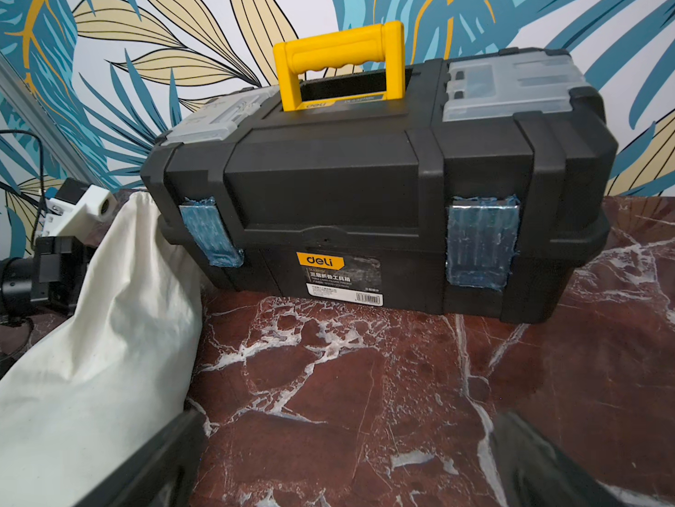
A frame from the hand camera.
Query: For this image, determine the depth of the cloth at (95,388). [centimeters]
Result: 25.5 centimeters
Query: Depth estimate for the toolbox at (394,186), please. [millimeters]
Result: 232 millimeters
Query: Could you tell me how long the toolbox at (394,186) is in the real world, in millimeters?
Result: 388 millimeters
